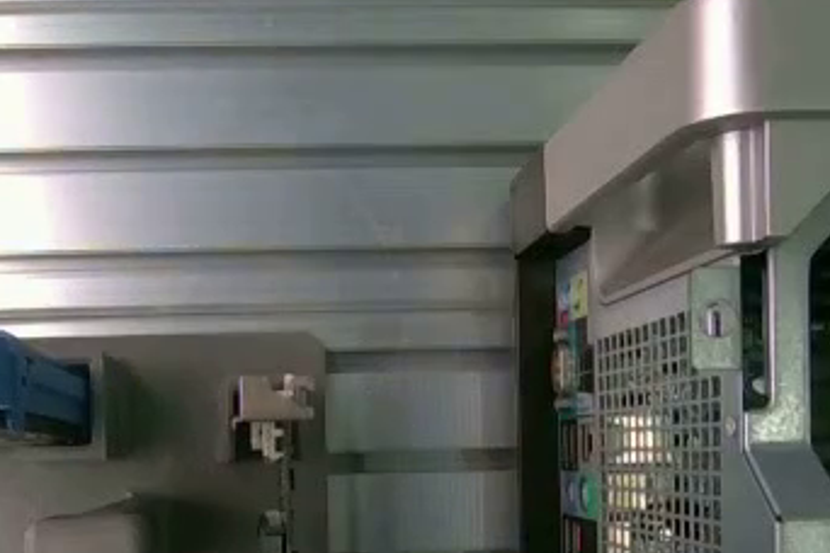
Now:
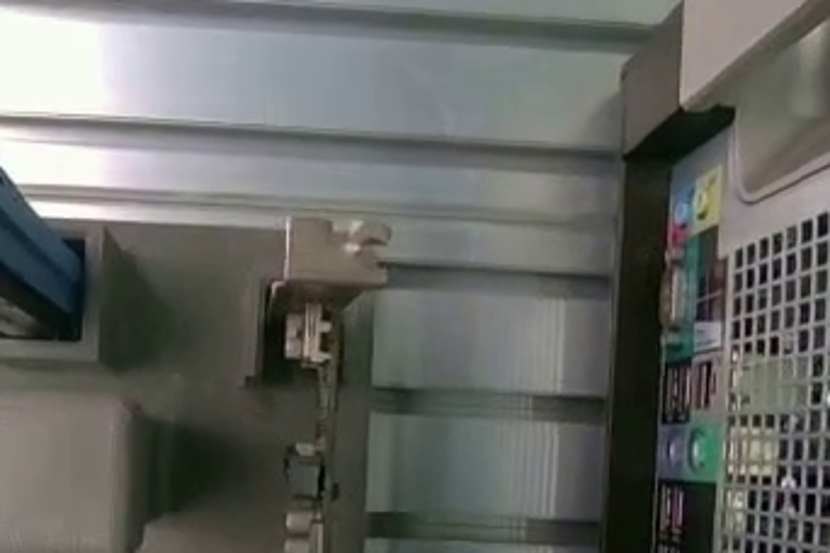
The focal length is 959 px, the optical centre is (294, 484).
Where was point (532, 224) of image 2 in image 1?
[449, 311]
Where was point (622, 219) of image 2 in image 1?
[518, 307]
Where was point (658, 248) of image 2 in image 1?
[548, 331]
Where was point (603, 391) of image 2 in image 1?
[514, 444]
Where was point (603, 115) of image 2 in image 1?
[499, 218]
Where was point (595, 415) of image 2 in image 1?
[511, 463]
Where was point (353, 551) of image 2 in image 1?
out of view
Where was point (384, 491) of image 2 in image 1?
[344, 537]
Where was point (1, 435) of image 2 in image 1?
out of view
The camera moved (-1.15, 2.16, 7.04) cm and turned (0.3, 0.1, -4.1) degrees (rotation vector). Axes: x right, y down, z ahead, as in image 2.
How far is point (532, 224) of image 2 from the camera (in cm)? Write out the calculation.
Match in image 1: (449, 311)
Lens distortion: small
Corrected for the turn = (449, 311) rotated by (-0.3, -0.1, 4.1) degrees = (459, 328)
Disparity in y = 328 - 224 = 104 px
Pixels from centre = 328 - 484 = -156 px
Depth = (focal length · move down - pixels from centre · move ahead) / disparity = (959 · 2.16 - (-156) · 7.04) / 104 = (2071.44 - (-1098.24)) / 104 = 3169.68 / 104 = 30.5 cm
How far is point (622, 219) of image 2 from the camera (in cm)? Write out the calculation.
Match in image 1: (518, 307)
Lens distortion: small
Corrected for the turn = (518, 307) rotated by (-0.3, -0.1, 4.1) degrees = (528, 329)
Disparity in y = 329 - 219 = 110 px
Pixels from centre = 329 - 484 = -155 px
Depth = (focal length · move down - pixels from centre · move ahead) / disparity = (959 · 2.16 - (-155) · 7.04) / 110 = (2071.44 - (-1091.2)) / 110 = 3162.64 / 110 = 28.8 cm
